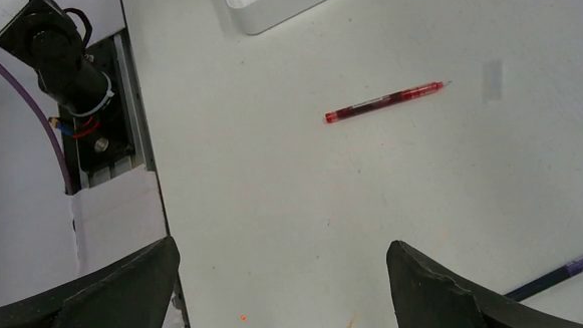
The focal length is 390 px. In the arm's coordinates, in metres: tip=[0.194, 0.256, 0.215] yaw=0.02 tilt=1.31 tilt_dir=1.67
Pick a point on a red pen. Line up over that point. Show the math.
Red pen: pixel (408, 94)
Going straight down, the gripper lands at: (355, 318)
Error right in the image ≈ 0.064 m
Error up in the image ≈ 0.206 m
Image right, in the arm's axes = (cos(yaw), sin(yaw)) = (cos(0.02), sin(0.02)) = (1.000, 0.020)
Image up, in the arm's axes = (-sin(yaw), cos(yaw)) = (-0.020, 1.000)
Move = error right × image right + error up × image up = 0.064 × (1.000, 0.020) + 0.206 × (-0.020, 1.000) = (0.060, 0.207) m
New position = tip + move = (0.194, 0.256) + (0.060, 0.207) = (0.254, 0.463) m
Distance to move = √(0.060² + 0.207²) = 0.216 m
Lined up before the move (within 0.02 m)? 0.216 ≥ 0.02, so no
